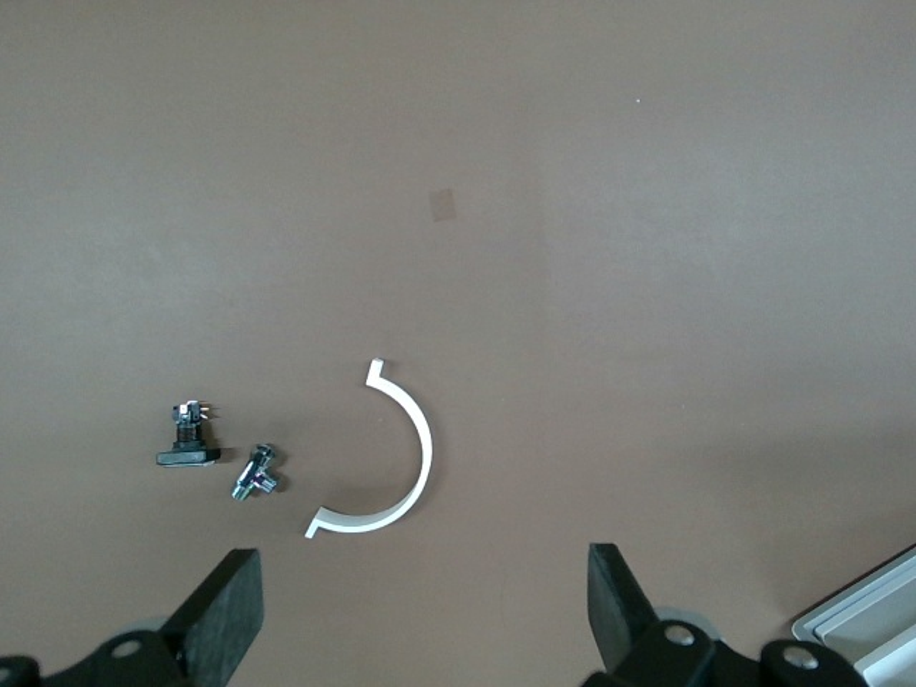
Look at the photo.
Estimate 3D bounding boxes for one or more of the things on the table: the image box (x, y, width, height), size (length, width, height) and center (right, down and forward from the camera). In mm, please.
1. silver metal fitting: [232, 444, 46, 57]; [61, 36, 17]; [-201, 135, 566] mm

